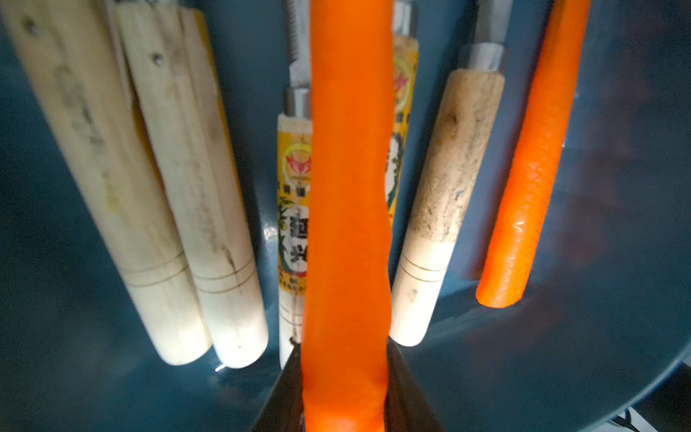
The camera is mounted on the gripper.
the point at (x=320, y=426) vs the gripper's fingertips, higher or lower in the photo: Lower
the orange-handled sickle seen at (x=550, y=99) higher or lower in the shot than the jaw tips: Higher
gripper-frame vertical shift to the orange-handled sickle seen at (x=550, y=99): Up by 83 mm
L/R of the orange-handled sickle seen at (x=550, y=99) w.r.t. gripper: Right
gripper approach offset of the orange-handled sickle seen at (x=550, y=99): 55 mm
